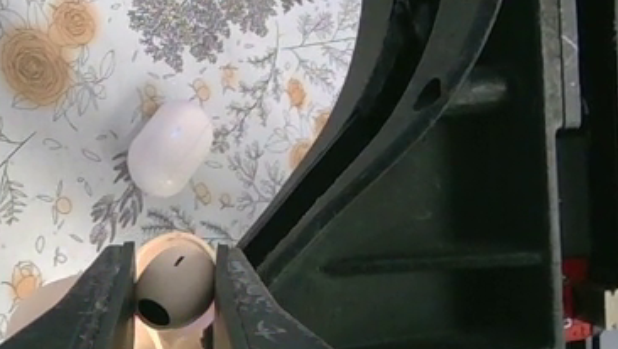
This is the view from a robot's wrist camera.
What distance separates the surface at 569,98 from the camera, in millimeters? 172 mm
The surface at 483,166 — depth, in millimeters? 179 mm
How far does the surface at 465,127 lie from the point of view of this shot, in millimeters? 176 mm
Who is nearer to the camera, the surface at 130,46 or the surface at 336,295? The surface at 336,295
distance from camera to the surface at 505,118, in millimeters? 176 mm
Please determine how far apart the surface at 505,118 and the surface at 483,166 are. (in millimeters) 12 mm
